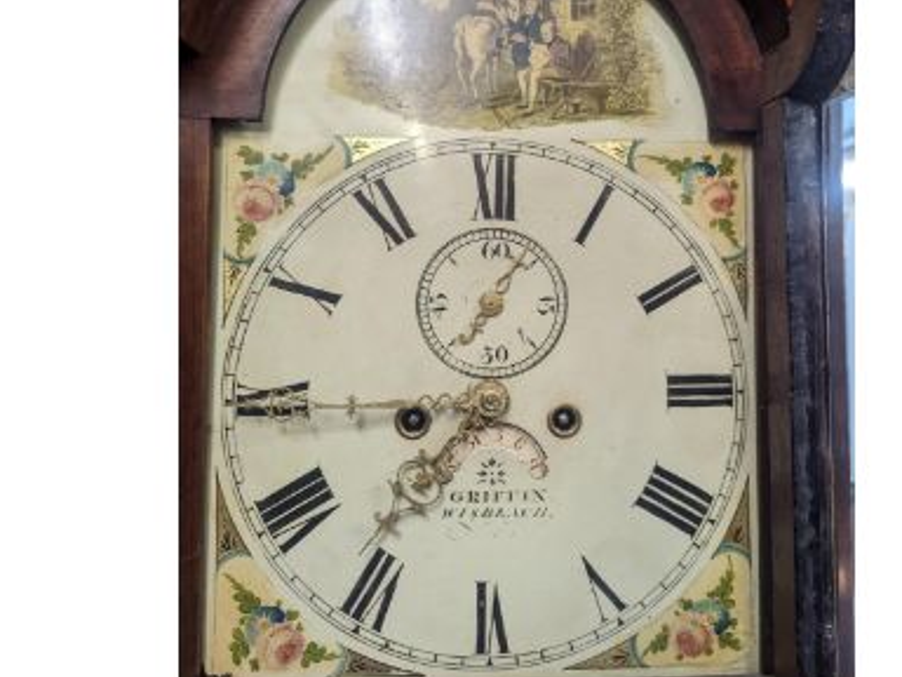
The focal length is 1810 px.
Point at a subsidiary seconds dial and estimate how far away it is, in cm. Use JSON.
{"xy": [492, 304], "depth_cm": 107.0}
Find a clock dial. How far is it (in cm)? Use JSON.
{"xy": [487, 407], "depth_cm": 106.2}
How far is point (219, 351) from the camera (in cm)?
105.7
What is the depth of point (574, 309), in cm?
107.5
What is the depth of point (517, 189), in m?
1.080
